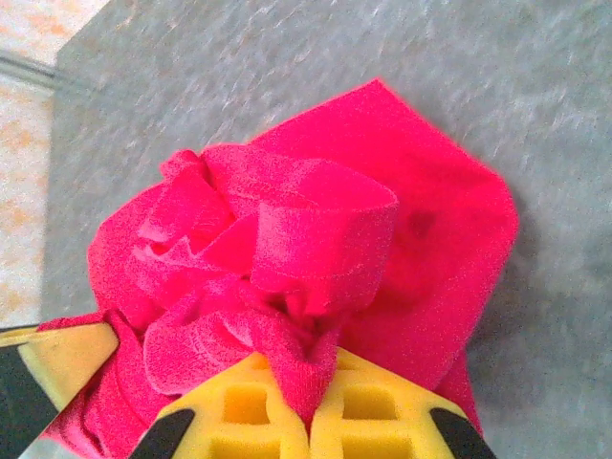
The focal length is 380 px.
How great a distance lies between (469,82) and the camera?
0.641ft

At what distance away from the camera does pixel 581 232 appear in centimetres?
16.1

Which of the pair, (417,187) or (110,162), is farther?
(110,162)

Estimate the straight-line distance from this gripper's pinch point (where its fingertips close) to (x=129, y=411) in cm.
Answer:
13.2

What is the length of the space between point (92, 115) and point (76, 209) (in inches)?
5.26

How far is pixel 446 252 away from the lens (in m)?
0.18

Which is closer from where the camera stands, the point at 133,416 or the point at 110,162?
the point at 133,416

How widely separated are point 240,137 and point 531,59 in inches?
8.27

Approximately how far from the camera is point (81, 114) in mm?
537

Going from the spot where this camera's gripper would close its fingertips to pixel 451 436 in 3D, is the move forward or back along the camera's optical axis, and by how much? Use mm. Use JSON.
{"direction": "back", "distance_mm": 38}

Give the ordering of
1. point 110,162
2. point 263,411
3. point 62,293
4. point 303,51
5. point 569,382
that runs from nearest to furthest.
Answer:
point 263,411 → point 569,382 → point 303,51 → point 110,162 → point 62,293

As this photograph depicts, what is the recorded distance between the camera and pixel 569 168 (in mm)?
165

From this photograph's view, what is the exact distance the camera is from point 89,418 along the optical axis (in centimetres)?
18.3

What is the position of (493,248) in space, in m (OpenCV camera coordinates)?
(0.086, 0.010, 0.174)

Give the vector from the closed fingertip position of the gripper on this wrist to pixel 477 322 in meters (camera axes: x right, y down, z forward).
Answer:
(0.083, 0.013, 0.091)

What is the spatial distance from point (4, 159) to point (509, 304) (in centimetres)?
78.4

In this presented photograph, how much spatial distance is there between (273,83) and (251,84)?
0.086ft

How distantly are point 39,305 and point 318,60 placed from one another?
0.61m

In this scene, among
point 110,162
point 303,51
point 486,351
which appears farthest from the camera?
point 110,162

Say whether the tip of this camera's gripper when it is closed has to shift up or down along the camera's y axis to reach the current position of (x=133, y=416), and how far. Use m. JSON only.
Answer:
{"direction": "down", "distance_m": 0.055}

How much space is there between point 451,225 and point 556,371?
78mm

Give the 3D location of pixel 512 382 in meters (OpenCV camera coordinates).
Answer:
(0.095, 0.073, 0.174)

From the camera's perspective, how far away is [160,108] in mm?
395

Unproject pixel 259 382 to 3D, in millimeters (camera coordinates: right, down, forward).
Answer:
(-10, 30, 73)

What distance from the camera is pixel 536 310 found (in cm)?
16.9

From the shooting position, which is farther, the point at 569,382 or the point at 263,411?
the point at 569,382

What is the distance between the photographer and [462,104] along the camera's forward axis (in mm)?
197
